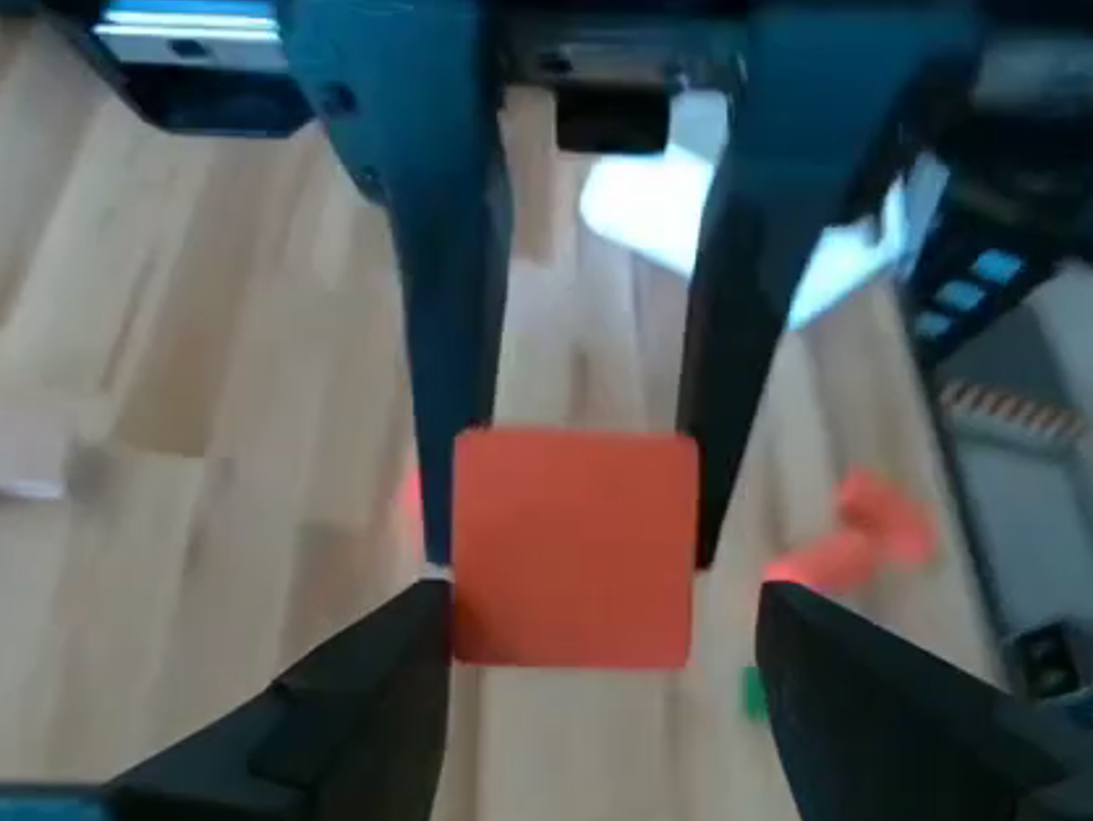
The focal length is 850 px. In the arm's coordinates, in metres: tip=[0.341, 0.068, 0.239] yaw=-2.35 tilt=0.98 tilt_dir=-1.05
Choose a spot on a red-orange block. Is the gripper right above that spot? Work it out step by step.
Red-orange block: pixel (571, 498)
Spot straight below the gripper: (622, 623)
Offset right in the picture ≈ -0.011 m
Offset up in the picture ≈ 0.012 m
Picture right, in the arm's axes = (cos(yaw), sin(yaw)) = (cos(-2.35), sin(-2.35)) = (-0.703, -0.711)
Picture up, in the arm's axes = (-sin(yaw), cos(yaw)) = (0.711, -0.703)
Move = offset right × picture right + offset up × picture up = -0.011 × (-0.703, -0.711) + 0.012 × (0.711, -0.703) = (0.016, -0.001) m
Goal = tip + move = (0.341, 0.068) + (0.016, -0.001) = (0.357, 0.067) m
Length of the move = √(0.016² + (-0.001)²) = 0.016 m
Lined up (within 0.02 m)? 0.016 < 0.02, so yes
